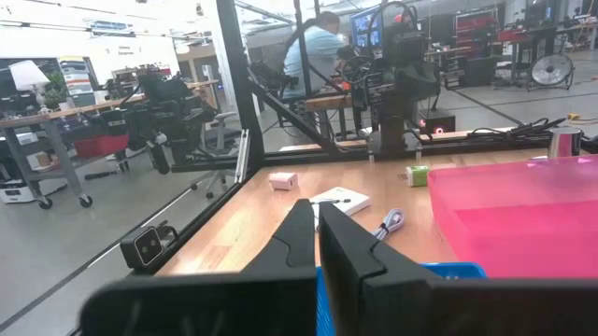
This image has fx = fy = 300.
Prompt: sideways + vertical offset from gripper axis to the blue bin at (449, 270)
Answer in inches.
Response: 5.0 in to the right, 5.1 in down.

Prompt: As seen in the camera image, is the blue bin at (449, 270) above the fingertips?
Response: No.

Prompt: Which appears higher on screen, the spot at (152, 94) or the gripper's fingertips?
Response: The spot at (152, 94).

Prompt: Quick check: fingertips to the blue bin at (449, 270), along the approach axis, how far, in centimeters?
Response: ~12.7 cm.

